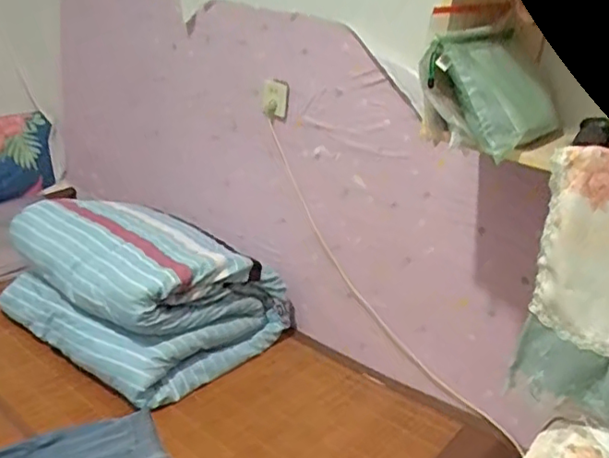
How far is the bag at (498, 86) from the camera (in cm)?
100.9
